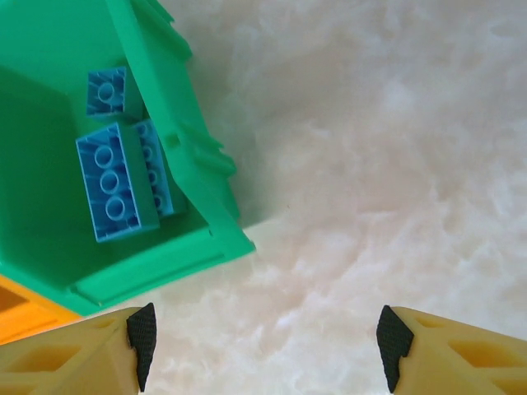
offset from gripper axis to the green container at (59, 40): Left by 131 millimeters / up by 76 millimeters.
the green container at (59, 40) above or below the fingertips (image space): Above.
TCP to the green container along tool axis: 162 millimeters.
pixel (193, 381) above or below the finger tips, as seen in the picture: Below.
